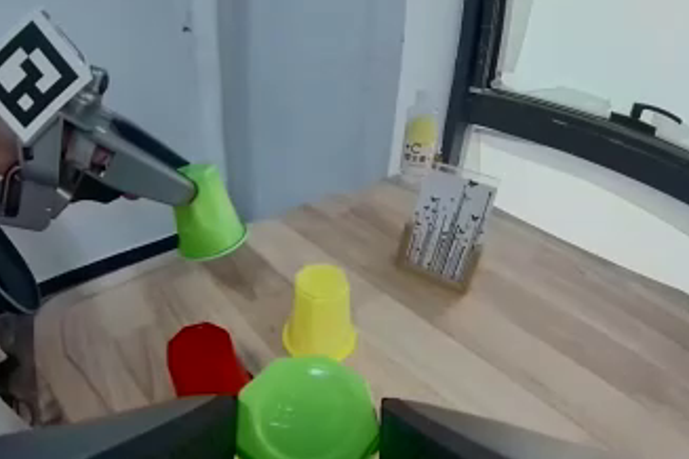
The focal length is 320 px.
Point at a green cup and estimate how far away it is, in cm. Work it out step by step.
Pixel: (211, 228)
Endpoints: (201, 165), (215, 257)
Size in pixels = √((215 - 201)² + (257 - 165)²) = 93 px
True size ≈ 8.5 cm
Depth = focal length × true size / size in pixels = 320 × 8.5 / 93 = 29.2 cm
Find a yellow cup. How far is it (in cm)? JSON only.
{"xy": [319, 329], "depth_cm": 27.8}
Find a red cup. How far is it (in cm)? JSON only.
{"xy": [203, 358], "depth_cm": 20.5}
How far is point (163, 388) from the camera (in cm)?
26.0
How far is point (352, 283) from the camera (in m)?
0.391
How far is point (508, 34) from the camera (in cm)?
69.1
